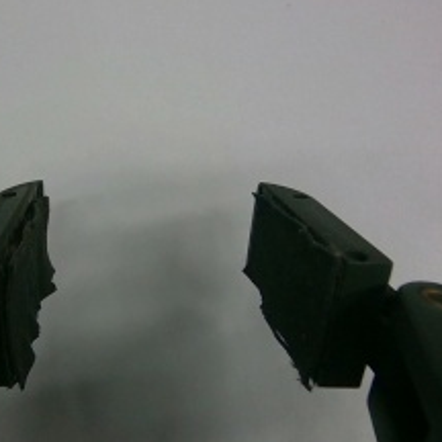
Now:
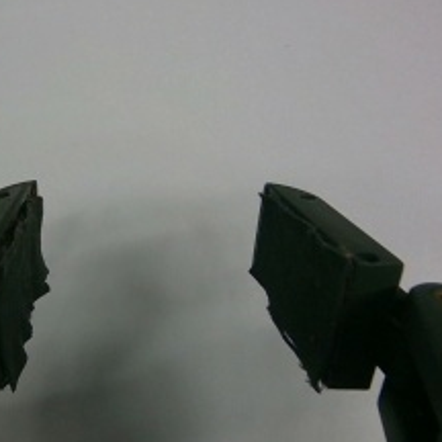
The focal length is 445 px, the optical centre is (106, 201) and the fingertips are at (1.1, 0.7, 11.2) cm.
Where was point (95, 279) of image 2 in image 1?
[96, 268]
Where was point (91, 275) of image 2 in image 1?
[92, 263]
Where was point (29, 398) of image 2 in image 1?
[31, 391]
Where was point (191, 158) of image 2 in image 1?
[189, 141]
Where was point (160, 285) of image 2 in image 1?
[160, 275]
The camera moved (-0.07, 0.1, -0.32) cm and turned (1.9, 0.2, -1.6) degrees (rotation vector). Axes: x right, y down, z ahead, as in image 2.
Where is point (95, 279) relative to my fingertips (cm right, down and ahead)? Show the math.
Same point in image 1: (96, 268)
Lens distortion: small
Without the rotation = (96, 268) rotated by (-1.9, -0.2, 1.6) degrees = (92, 283)
Parallax in y = 283 - 279 = 4 px, too small to triangulate
Depth by eye ~ 13.5 cm
Right of the camera = (x - centre x) * depth / focal length = (95 - 106) * 13.5 / 445 = -0.3 cm
Down from the camera = (y - centre y) * depth / focal length = (279 - 201) * 13.5 / 445 = 2.4 cm
From the fingertips = (right, down, depth) - fingertips = (-0.3, 2.4, 13.5) - (1.1, 0.7, 11.2) = (-1.4, 1.7, 2.3) cm
Between the fingers? no
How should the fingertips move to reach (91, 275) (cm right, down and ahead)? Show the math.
Same point in image 1: (92, 263)
Lens distortion: small
Without the rotation = (92, 263) rotated by (-1.9, -0.2, 1.6) degrees = (88, 278)
Parallax in x = 88 - 91 = -3 px, too small to triangulate
Depth by eye ~ 13.6 cm
Right of the camera = (x - centre x) * depth / focal length = (91 - 106) * 13.6 / 445 = -0.5 cm
Down from the camera = (y - centre y) * depth / focal length = (275 - 201) * 13.6 / 445 = 2.3 cm
From the fingertips = (right, down, depth) - fingertips = (-0.5, 2.3, 13.6) - (1.1, 0.7, 11.2) = (-1.6, 1.6, 2.4) cm
Between the fingers? no
